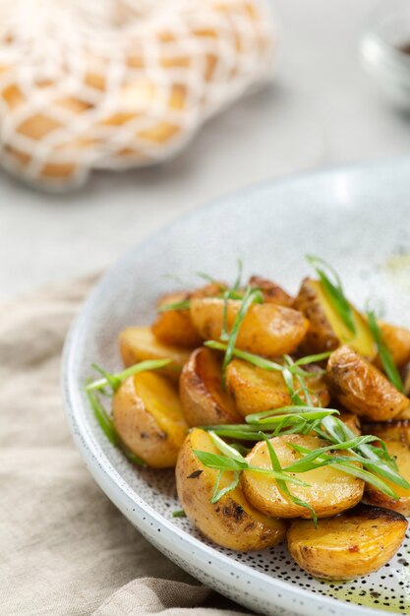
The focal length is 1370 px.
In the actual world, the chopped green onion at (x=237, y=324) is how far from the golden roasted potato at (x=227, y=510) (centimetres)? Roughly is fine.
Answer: 8
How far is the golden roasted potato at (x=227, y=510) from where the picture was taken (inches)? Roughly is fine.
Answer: 19
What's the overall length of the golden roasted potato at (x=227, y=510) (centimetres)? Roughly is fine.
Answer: 4
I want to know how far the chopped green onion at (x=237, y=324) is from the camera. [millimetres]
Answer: 527
